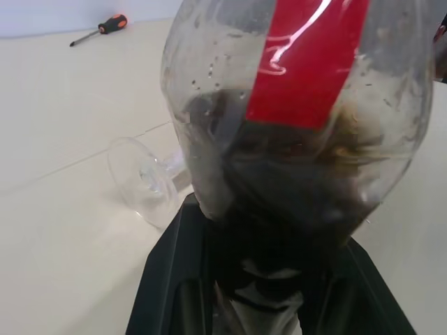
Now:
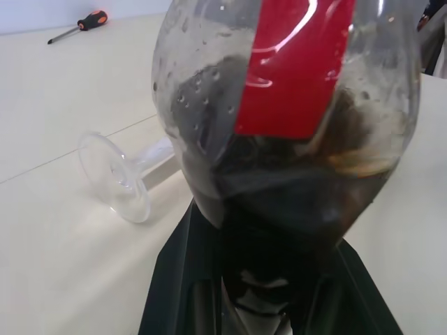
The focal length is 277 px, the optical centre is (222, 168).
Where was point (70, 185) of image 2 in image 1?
[95, 187]
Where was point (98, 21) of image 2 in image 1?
[118, 25]
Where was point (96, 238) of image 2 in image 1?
[122, 242]
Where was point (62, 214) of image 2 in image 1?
[88, 217]
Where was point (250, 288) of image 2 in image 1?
moved
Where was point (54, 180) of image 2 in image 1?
[80, 182]
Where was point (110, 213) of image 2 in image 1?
[134, 217]
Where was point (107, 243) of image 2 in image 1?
[133, 247]
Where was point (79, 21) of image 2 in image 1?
[99, 25]
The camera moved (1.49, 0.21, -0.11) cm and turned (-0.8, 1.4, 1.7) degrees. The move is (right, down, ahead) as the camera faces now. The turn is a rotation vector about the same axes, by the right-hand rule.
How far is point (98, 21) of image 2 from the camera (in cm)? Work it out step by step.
Same point in image 1: (118, 25)
Lens distortion: small
With the camera's turn undone = (118, 25) rotated by (0.8, -1.4, -1.7) degrees = (105, 22)
Disparity in x = 105 - 98 = 7 px, too small to triangulate
Depth ≈ 54.9 cm
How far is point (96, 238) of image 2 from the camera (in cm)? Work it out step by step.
Same point in image 1: (122, 242)
Lens distortion: small
With the camera's turn undone = (122, 242) rotated by (0.8, -1.4, -1.7) degrees = (117, 242)
Disparity in x = 117 - 96 = 21 px
Pixels from centre = 117 - 222 = -105 px
Depth = (focal length × move right - pixels from centre × move ahead) / disparity = (277 × 1.49 - (-105) × (-0.11)) / 21 = (412.73 - 11.55) / 21 = 401.18 / 21 = 19.1 cm
